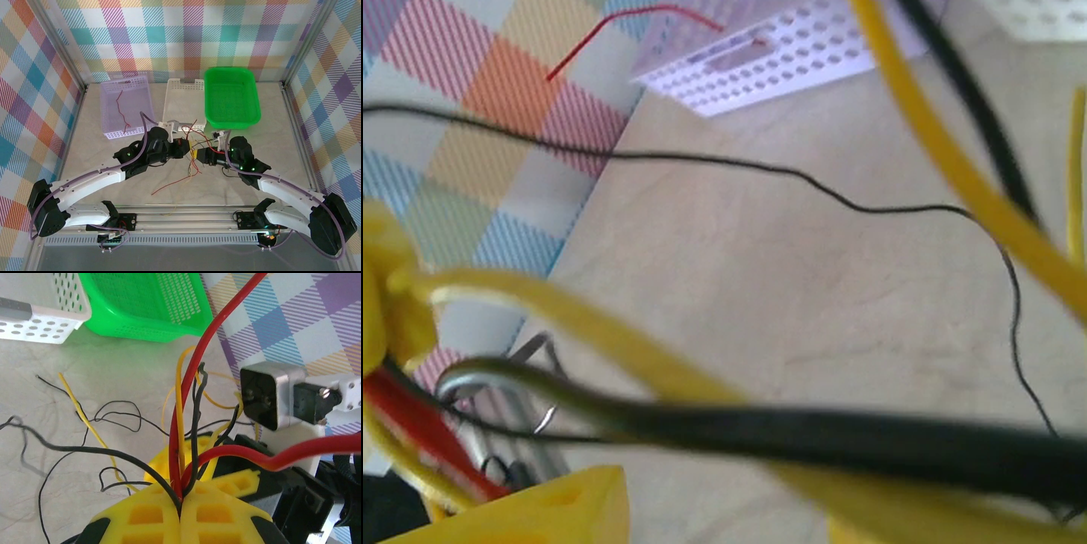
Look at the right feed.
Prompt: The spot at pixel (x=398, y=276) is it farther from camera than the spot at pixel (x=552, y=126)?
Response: Nope

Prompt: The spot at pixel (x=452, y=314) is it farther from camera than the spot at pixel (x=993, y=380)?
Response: Yep

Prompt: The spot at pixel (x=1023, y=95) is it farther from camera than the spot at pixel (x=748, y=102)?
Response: Nope

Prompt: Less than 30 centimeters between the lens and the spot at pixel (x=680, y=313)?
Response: Nope

